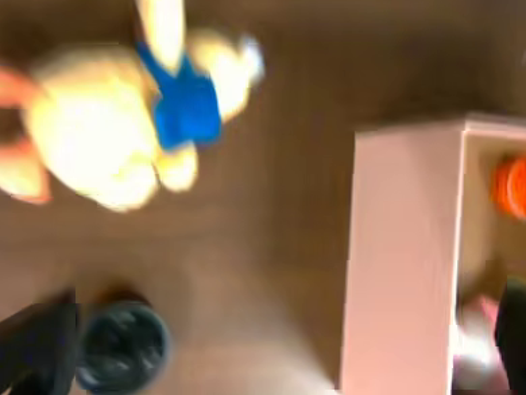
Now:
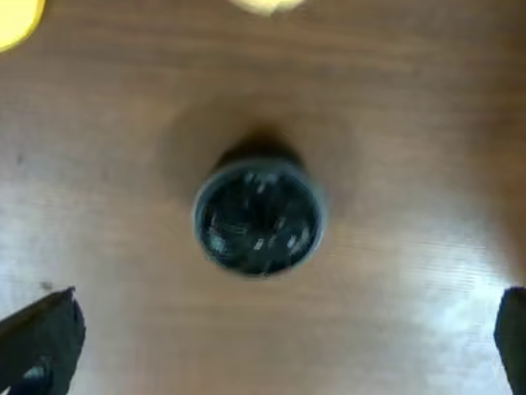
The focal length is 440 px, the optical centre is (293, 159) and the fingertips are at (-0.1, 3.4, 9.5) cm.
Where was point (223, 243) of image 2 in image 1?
[93, 374]
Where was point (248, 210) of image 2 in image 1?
[116, 343]
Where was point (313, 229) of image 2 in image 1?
[160, 349]
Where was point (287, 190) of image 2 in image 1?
[141, 323]
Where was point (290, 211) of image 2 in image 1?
[143, 337]
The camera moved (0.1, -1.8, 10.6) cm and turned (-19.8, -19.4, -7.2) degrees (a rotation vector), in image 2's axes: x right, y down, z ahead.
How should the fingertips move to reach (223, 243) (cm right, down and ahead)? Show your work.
Match in image 1: (93, 374)
Lens distortion: small
With the camera's turn undone = (93, 374) rotated by (19.8, 19.4, 7.2) degrees = (252, 183)
Shift in y = 183 - 243 = -60 px
Pixels from centre = 183 - 159 = 24 px
Depth = (focal length * move down - pixels from centre * move ahead) / shift = (440 * (-1.8) - 24 * 10.6) / (-60) = (-792 - 254.4) / (-60) = -1046.4 / (-60) = 17.4 cm
Right of the camera = (x - centre x) * depth / focal length = (223 - 293) * 17.4 / 440 = -2.8 cm
Down from the camera = (y - centre y) * depth / focal length = (243 - 159) * 17.4 / 440 = 3.3 cm
From the fingertips = (right, down, depth) - fingertips = (-2.8, 3.3, 17.4) - (-0.1, 3.4, 9.5) = (-2.7, -0.1, 7.9) cm
Would closing now pinch that exact spot? no
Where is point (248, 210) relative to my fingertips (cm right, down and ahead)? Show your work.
Match in image 1: (116, 343)
Lens distortion: small
With the camera's turn undone = (116, 343) rotated by (19.8, 19.4, 7.2) degrees = (271, 162)
Shift in y = 162 - 210 = -48 px
Pixels from centre = 162 - 159 = 3 px
Depth = (focal length * move down - pixels from centre * move ahead) / shift = (440 * (-1.8) - 3 * 10.6) / (-48) = (-792 - 31.8) / (-48) = -823.8 / (-48) = 17.2 cm
Right of the camera = (x - centre x) * depth / focal length = (248 - 293) * 17.2 / 440 = -1.8 cm
Down from the camera = (y - centre y) * depth / focal length = (210 - 159) * 17.2 / 440 = 2.0 cm
From the fingertips = (right, down, depth) - fingertips = (-1.8, 2.0, 17.2) - (-0.1, 3.4, 9.5) = (-1.7, -1.4, 7.7) cm
Would closing now pinch that exact spot? no
